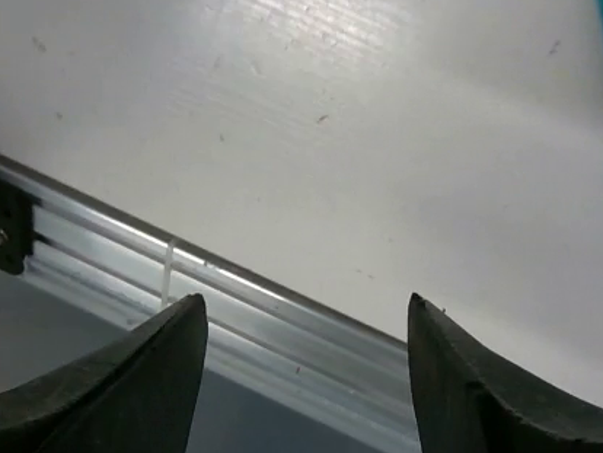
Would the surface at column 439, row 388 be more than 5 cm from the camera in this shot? yes
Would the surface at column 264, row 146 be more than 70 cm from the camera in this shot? no
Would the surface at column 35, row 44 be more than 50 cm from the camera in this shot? no
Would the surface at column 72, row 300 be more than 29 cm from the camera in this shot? yes
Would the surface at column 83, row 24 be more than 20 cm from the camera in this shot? yes
